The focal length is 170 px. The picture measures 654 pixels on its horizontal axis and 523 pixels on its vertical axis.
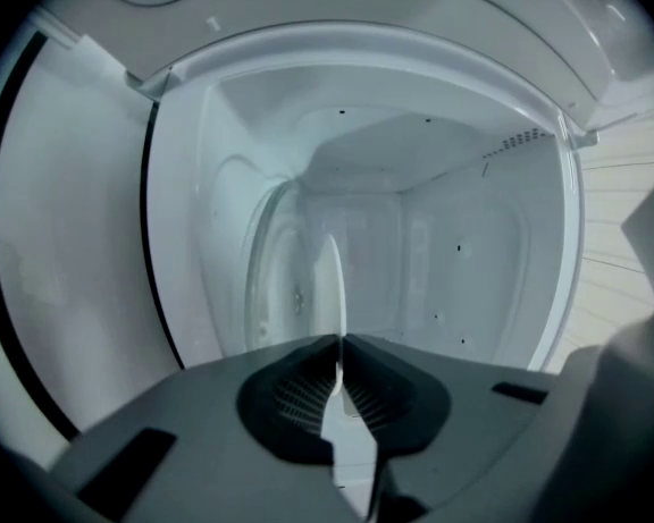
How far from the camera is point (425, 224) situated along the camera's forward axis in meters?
0.20

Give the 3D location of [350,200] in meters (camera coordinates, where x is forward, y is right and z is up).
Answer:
(0.238, 0.033, 0.089)

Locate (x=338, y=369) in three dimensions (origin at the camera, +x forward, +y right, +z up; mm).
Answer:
(104, 7, -72)

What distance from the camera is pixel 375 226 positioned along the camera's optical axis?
24.4cm

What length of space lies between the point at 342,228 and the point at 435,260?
13.5 cm

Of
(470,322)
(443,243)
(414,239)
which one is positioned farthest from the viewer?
(414,239)

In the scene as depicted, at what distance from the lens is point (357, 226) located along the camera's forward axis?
0.25 meters

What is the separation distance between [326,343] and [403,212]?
0.21 m

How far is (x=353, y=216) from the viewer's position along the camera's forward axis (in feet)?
0.80

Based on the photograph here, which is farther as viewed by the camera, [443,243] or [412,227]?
[412,227]

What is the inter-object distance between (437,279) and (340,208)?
0.540 feet

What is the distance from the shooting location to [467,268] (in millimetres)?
138

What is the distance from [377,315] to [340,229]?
6.04 inches

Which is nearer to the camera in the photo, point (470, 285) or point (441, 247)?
point (470, 285)

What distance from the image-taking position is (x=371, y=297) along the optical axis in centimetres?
26.5

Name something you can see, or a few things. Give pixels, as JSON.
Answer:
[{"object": "plate", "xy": [328, 281]}]

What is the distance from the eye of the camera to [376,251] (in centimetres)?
25.2

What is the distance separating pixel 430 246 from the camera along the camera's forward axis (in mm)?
195
